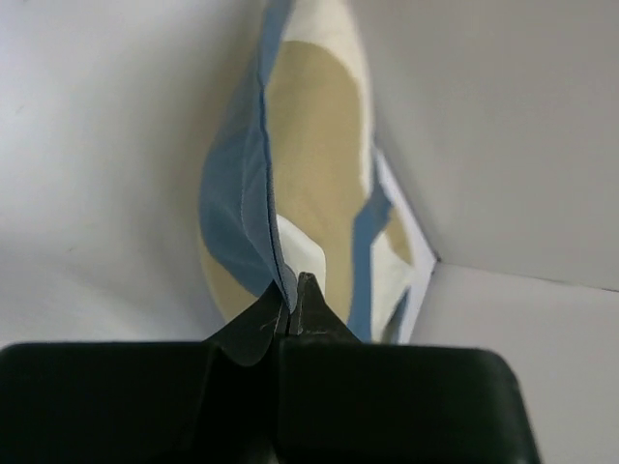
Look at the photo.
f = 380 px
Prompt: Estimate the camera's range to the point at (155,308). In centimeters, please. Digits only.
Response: 40

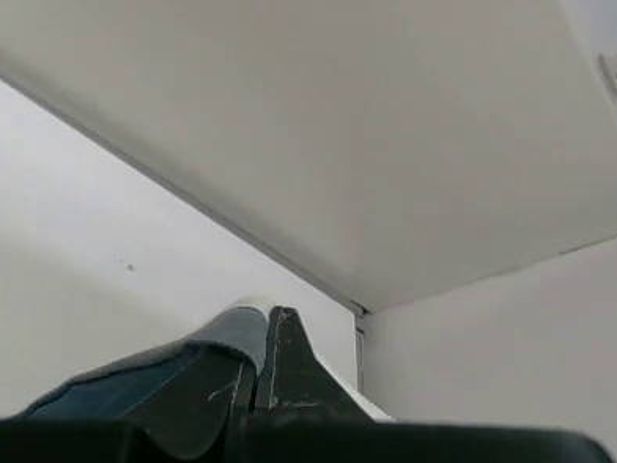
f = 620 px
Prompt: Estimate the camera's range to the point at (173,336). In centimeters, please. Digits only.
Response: 79

